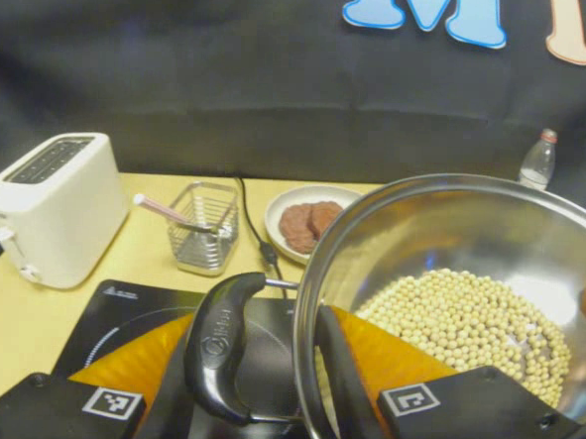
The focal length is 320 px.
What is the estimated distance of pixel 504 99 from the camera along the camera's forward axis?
1.499ft

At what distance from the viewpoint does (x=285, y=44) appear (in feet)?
1.345

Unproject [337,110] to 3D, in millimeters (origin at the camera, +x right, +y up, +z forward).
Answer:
(79, 205, 500)

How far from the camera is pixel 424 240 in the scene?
0.212 metres

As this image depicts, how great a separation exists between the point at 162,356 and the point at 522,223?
0.848 ft

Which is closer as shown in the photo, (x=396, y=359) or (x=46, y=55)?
(x=396, y=359)

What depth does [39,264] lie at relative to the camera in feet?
0.942

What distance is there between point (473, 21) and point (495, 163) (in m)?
0.323

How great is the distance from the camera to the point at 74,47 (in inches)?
14.74

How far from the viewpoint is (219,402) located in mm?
79

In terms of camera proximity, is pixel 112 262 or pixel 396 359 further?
pixel 112 262

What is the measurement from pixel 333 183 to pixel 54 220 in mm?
493

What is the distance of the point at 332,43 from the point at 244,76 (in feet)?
0.507

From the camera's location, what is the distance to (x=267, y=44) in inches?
16.12

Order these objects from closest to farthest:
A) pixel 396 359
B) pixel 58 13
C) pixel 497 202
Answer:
pixel 396 359 < pixel 497 202 < pixel 58 13

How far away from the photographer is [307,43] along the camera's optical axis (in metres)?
0.409

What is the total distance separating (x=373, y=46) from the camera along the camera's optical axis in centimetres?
41.4

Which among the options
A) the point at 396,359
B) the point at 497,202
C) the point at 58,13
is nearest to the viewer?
the point at 396,359

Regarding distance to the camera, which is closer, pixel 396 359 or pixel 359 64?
pixel 396 359

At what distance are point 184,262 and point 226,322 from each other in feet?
1.005

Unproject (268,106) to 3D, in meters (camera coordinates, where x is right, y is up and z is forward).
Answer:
(-0.039, 0.212, 0.494)

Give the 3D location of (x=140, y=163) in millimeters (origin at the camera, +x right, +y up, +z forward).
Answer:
(-308, 123, 577)

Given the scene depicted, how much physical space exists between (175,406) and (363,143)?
0.549m
